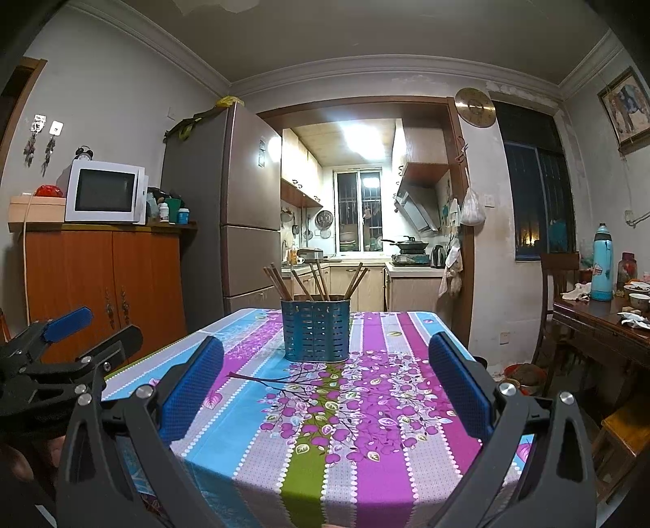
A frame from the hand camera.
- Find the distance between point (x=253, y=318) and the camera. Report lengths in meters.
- approximately 0.883 meters
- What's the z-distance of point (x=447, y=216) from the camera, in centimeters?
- approximately 203.8 centimeters
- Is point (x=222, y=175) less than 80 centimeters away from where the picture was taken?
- no
